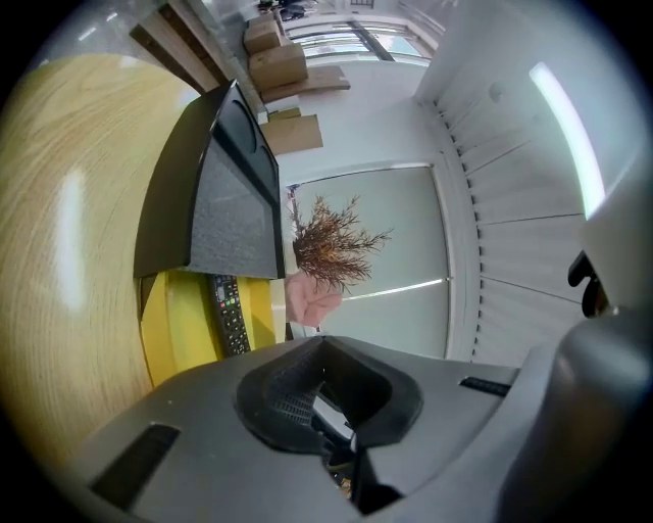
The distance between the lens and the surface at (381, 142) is 1.71 m.
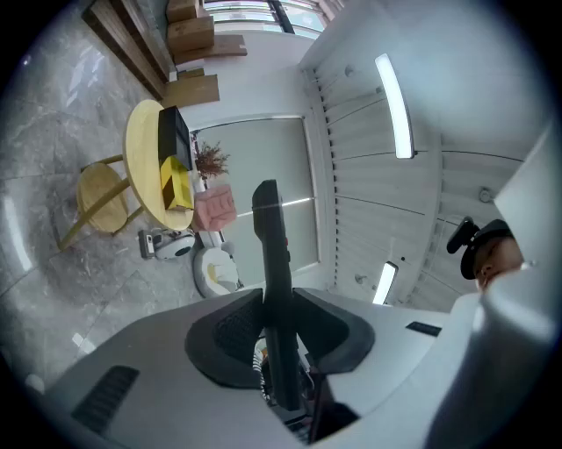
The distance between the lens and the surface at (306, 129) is 2.13 m.
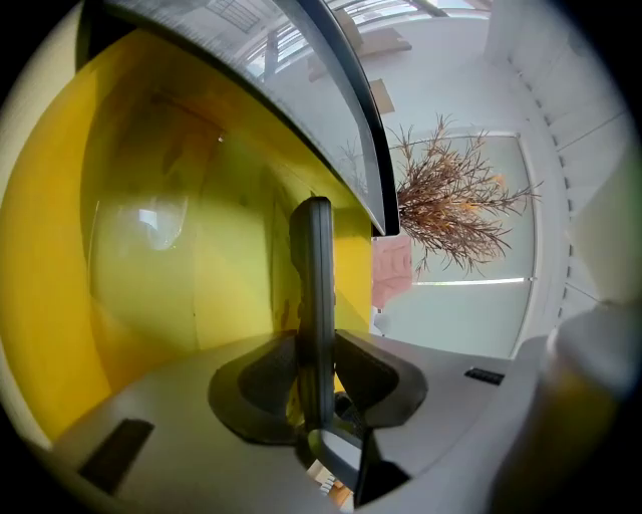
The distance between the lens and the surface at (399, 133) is 1.32 m.
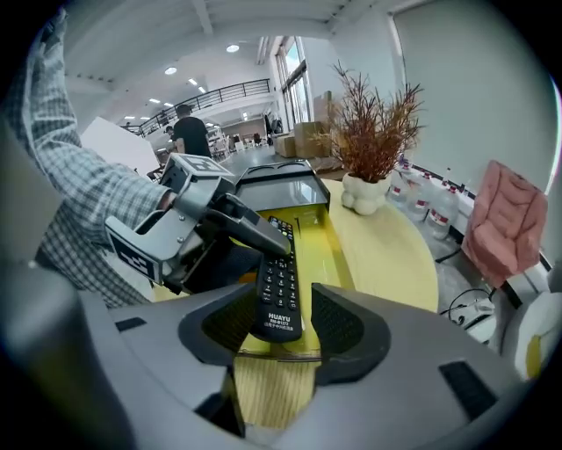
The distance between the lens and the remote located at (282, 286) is 0.13 m.
